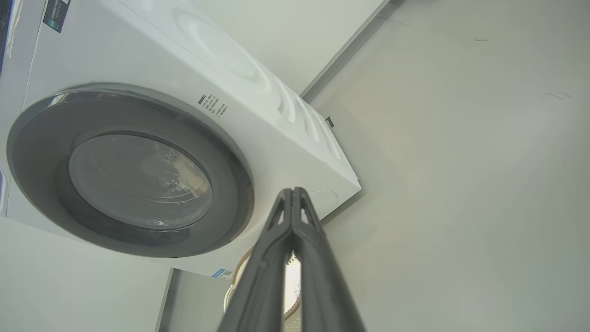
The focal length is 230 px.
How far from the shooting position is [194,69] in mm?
357

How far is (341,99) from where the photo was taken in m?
0.937

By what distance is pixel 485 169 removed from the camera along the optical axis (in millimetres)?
420

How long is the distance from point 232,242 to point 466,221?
55.9 cm

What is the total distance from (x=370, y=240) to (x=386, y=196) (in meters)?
0.115

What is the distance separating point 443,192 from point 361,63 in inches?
27.32

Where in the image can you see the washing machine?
(240, 50)

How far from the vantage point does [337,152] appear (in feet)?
2.138

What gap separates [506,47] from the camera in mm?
495

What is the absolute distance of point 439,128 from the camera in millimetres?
536

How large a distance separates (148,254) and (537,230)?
0.804 meters

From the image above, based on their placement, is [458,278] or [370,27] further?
[370,27]

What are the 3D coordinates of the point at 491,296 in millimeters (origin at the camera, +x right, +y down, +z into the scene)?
(308, 199, 331)

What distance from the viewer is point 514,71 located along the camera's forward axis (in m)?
0.457

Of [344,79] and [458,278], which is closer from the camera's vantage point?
[458,278]

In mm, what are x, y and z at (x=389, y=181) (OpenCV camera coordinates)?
(249, 40, 574)

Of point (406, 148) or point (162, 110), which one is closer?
point (162, 110)

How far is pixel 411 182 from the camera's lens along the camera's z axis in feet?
1.726
